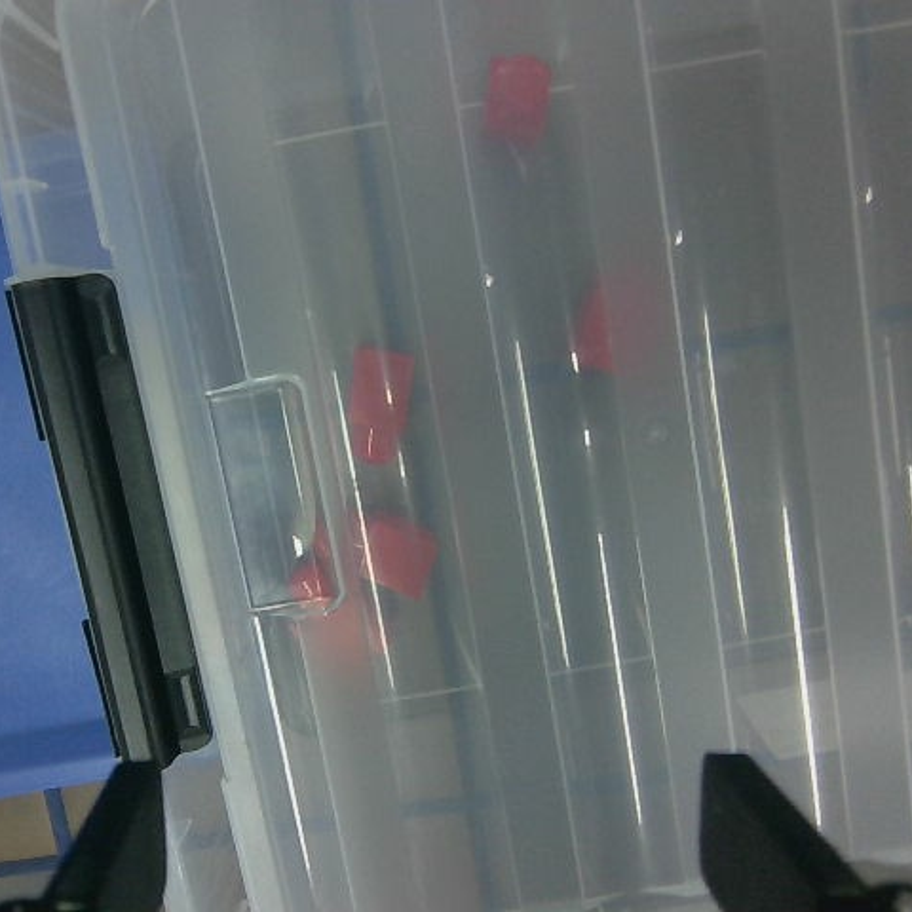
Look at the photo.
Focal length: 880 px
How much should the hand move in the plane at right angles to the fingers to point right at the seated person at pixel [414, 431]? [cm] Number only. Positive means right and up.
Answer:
Not in frame
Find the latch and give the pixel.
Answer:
[109, 532]
